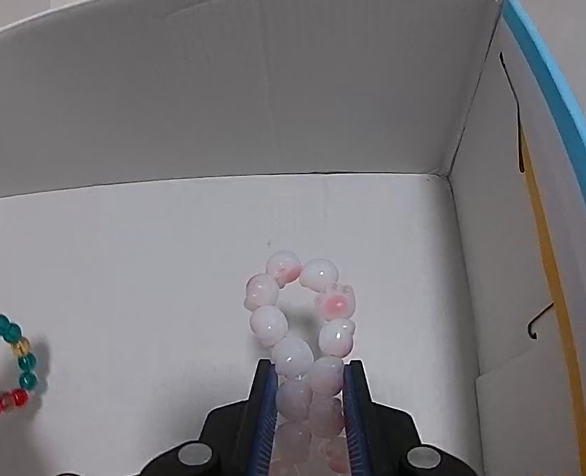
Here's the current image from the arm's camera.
The spot at (227, 92) is at a depth of 183 mm.
Out of the spot at (582, 295) and the spot at (10, 263), closest to the camera is the spot at (582, 295).
Straight-line distance, the spot at (10, 263) to the spot at (548, 277): 275 mm.
From the viewpoint of this photo, the spot at (248, 126) is 202 mm away.
A straight line from the spot at (375, 390) to the spot at (227, 92) would be 146 mm long.
